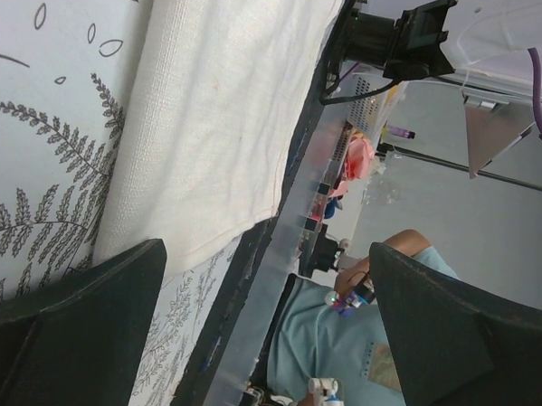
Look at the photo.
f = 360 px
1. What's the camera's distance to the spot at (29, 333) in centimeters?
about 6.7 cm
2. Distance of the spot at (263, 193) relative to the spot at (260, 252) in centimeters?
about 11.8 cm
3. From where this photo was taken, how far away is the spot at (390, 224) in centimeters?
about 283.4 cm
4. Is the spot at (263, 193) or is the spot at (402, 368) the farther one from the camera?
the spot at (263, 193)
